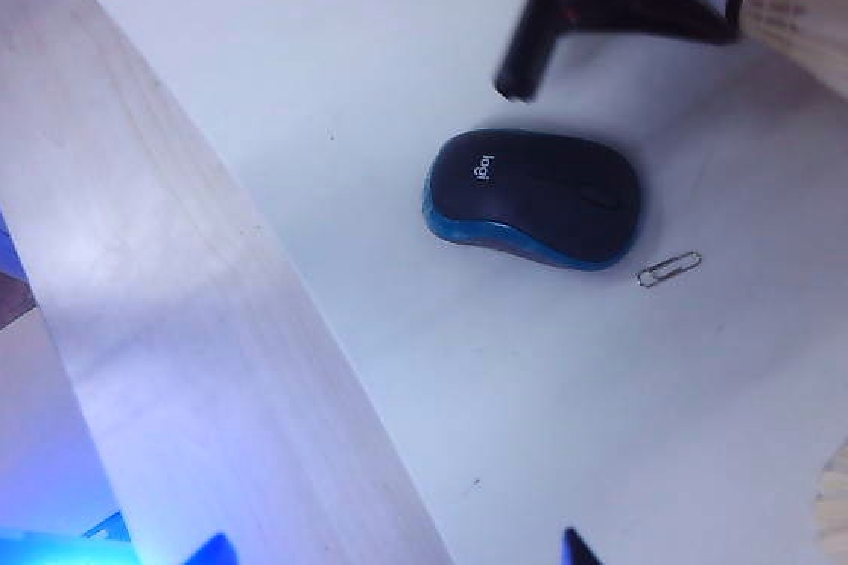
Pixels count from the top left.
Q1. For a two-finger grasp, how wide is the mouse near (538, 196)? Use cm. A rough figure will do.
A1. About 5 cm.

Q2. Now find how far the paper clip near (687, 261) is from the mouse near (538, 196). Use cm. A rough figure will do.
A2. The distance is about 7 cm.

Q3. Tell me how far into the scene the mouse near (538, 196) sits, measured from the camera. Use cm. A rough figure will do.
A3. It's roughly 29 cm from the lens.

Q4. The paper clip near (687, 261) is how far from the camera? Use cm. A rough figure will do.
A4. Looks like 30 cm.

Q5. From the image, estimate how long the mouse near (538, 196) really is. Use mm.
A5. Roughly 94 mm.

